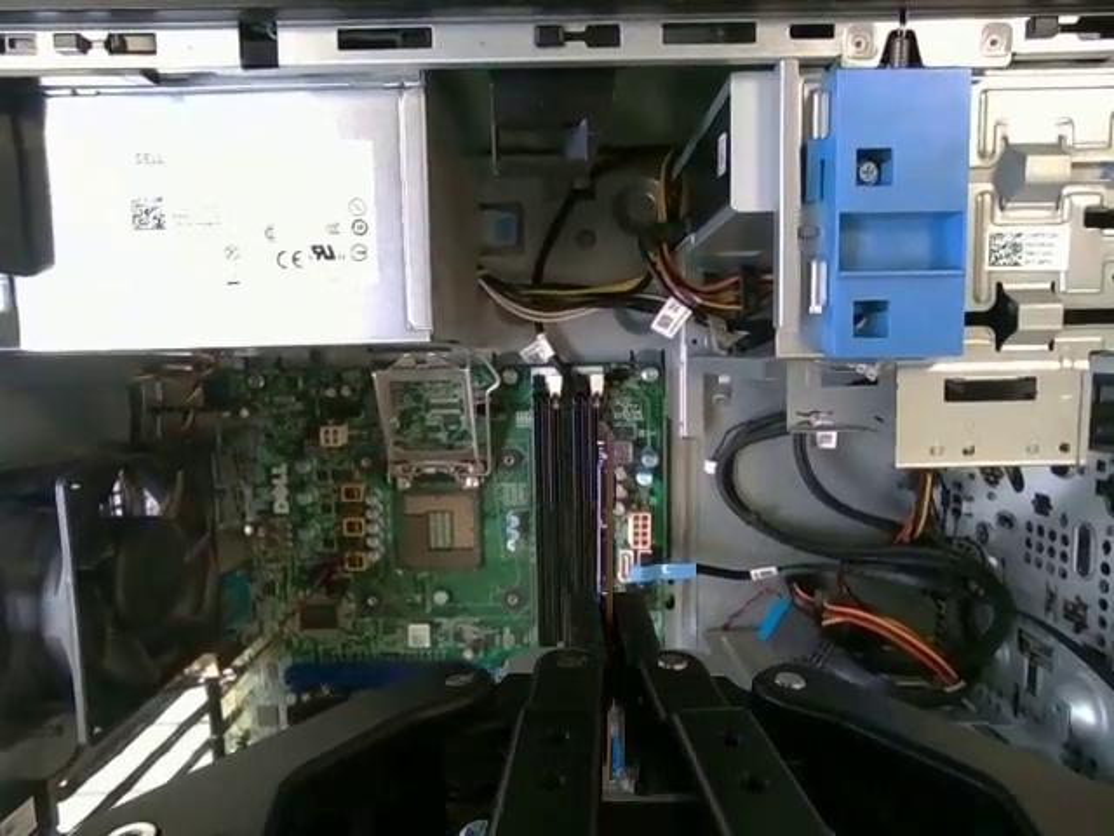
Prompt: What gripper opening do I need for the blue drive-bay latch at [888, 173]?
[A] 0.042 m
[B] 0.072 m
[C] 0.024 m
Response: [A]

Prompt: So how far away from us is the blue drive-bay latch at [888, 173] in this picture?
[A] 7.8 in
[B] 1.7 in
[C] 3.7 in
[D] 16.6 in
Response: [A]

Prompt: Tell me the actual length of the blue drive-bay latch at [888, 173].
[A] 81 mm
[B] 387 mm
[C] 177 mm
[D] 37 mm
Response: [A]

